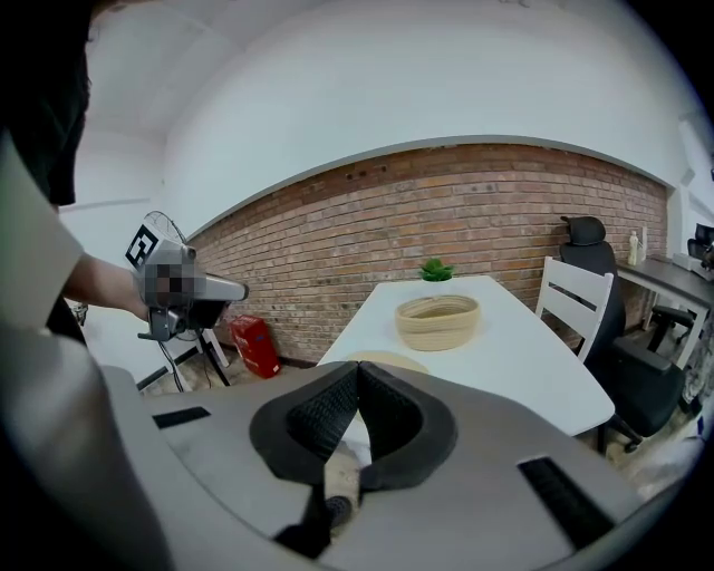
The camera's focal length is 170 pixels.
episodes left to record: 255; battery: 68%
### The box at 437,320 further away than pixel 357,180?
no

### What distance separates pixel 380,289 from the camera? Round it.
0.89 m

### Quick sanity check: the small plant at 435,271 more than 0.3 m out from the camera?
yes

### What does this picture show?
A wide-angle view from a gripper shows a white table holding a beige basket and a green plant, with a brick wall behind it, chairs to the right and a person's hand holding a device on the left.

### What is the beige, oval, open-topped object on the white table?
A woven-looking basket

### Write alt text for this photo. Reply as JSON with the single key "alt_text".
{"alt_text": "Fisheye view past dark gripper jaws toward a white table with a beige basket and a small green plant, in front of a brick wall."}

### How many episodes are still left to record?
255 episodes

### Determine the distance from the box at 437,320 to the small plant at 435,271. Round it.
0.25 m

